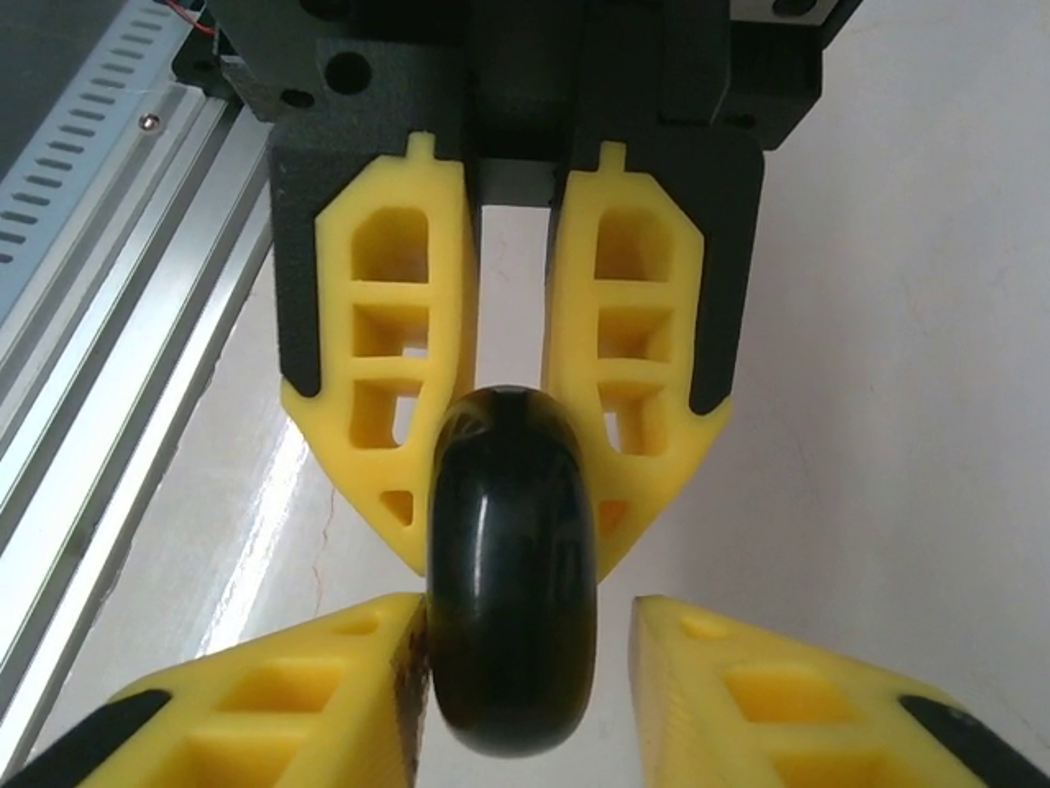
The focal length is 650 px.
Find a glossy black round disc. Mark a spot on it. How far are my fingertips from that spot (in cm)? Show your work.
Where the fingertips would meet: at (531, 624), depth ≈ 9.4 cm
Glossy black round disc: at (512, 573), depth ≈ 7.3 cm
Ahead = object depth − fingertip depth = 7.3 − 9.4 = -2.1 cm
Right of the fingertips ≈ -0.2 cm
Down from the fingertips ≈ -1.3 cm
Straight-line distance = √(ahead² + right² + down²) = √((-2.1)² + (-0.2)² + (-1.3)²) = 2.5 cm
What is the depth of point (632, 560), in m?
0.250
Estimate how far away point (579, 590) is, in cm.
7.5
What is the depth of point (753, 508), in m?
0.260
